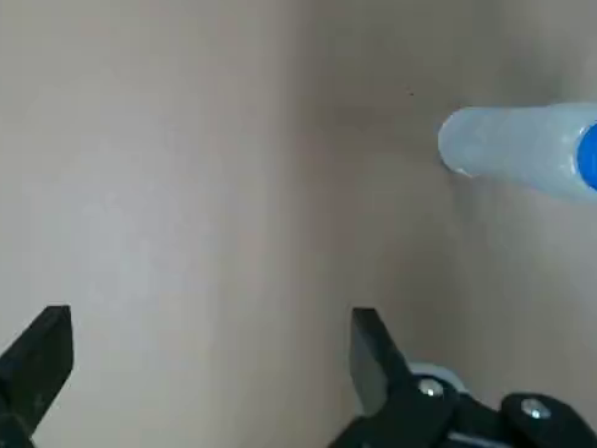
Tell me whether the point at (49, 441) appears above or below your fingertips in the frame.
Below.
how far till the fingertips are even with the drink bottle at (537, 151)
0.263 meters.
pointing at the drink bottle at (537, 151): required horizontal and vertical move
Right: 0.263 meters and up: 0.027 meters.
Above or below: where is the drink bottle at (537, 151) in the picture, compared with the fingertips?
Above.
